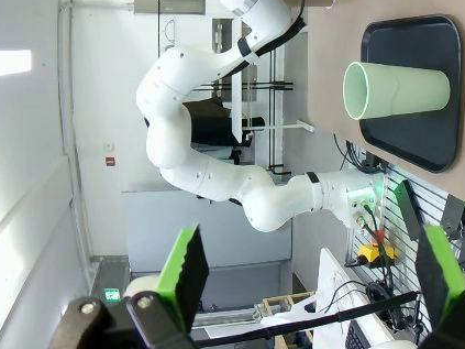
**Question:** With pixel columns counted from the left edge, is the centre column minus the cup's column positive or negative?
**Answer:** Negative

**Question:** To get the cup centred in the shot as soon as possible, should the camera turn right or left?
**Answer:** Right

